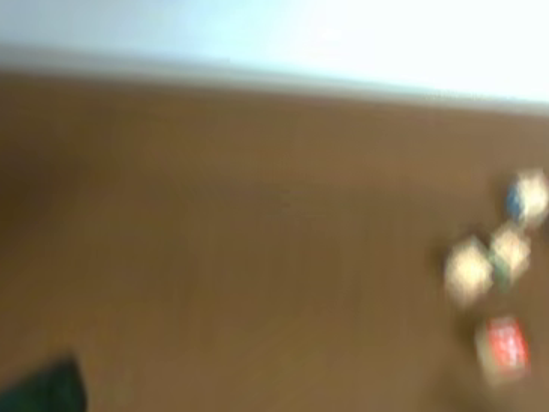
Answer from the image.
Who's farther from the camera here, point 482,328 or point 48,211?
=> point 48,211
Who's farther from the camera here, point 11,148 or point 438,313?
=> point 11,148
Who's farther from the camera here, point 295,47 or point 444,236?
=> point 295,47
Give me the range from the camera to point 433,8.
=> about 0.511 metres
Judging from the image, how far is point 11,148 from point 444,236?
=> about 0.475 metres
